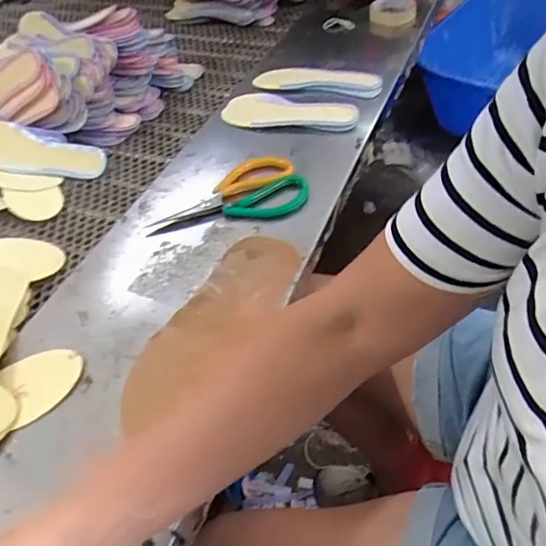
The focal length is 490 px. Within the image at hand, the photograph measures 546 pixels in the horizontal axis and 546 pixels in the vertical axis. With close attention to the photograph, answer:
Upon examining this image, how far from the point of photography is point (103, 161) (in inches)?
26.71

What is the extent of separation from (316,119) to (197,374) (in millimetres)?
423

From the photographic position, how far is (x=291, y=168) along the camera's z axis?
60.3cm

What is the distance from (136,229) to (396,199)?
4.117 ft

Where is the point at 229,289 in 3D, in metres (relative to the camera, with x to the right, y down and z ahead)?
(-0.044, 0.016, 0.494)

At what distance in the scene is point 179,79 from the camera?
810mm

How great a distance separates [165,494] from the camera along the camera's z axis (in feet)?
1.00

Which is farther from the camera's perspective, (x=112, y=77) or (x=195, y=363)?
(x=112, y=77)

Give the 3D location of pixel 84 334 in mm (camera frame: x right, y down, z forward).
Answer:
(-182, 59, 477)

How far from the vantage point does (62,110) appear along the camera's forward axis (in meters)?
0.70

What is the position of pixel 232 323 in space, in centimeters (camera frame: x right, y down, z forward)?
(-3.7, 4.6, 44.4)

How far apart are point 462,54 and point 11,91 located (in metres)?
0.95

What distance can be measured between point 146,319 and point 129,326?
0.02m

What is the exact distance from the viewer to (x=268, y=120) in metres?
0.67

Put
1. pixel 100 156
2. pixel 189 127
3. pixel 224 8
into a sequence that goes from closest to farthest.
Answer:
pixel 100 156 < pixel 189 127 < pixel 224 8

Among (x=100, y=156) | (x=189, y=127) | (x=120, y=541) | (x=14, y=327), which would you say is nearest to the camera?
(x=120, y=541)

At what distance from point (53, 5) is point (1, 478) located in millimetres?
1046

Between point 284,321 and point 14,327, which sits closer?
point 284,321

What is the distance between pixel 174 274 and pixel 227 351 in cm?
15.0

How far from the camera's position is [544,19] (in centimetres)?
125.9

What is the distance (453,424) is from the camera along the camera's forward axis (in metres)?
0.53

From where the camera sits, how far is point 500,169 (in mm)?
249

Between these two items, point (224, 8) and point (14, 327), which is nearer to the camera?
point (14, 327)
